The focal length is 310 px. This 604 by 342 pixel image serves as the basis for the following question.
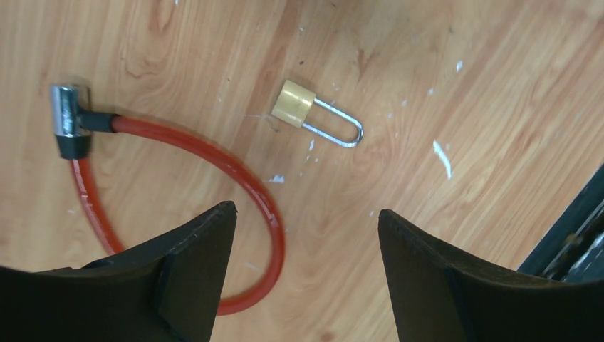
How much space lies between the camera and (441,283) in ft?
0.258

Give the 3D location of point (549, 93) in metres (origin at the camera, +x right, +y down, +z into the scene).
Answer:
(0.180, -0.060, 0.226)

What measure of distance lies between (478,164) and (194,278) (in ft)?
0.759

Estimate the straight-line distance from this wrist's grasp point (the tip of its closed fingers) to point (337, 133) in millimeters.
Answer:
115

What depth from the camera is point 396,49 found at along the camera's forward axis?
0.227 meters

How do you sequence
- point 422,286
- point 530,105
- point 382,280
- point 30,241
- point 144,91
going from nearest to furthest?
point 422,286 → point 530,105 → point 144,91 → point 382,280 → point 30,241

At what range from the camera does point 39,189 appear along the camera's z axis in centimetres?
29.0

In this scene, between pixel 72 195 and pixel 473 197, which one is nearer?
pixel 473 197

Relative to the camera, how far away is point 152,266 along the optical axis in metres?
0.073

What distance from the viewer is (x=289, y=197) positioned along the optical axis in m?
0.269

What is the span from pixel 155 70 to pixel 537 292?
276mm

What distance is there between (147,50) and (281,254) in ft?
0.671

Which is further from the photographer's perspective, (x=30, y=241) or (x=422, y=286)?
(x=30, y=241)

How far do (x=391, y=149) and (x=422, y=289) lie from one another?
0.169 meters

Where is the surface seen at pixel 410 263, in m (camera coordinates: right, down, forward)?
(0.034, 0.030, 0.102)

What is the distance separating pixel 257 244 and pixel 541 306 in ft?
0.839

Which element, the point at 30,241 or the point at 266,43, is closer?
the point at 266,43

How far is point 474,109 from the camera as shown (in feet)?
0.768

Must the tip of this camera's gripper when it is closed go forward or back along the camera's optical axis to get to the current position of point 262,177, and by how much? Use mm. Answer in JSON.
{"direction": "forward", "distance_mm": 116}

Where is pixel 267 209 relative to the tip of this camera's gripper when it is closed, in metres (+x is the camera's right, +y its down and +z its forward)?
(-0.034, 0.012, 0.118)

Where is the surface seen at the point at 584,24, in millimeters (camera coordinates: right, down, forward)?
(192, -104, 211)

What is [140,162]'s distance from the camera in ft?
0.894

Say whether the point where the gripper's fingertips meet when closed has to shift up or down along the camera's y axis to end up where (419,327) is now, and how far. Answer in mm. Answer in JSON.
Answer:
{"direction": "down", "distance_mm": 28}

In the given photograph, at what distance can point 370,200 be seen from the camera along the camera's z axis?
0.263m

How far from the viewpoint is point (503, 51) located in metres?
0.221

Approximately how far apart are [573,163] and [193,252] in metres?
0.285

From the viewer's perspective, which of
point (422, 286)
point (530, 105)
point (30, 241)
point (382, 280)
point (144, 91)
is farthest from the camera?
point (30, 241)
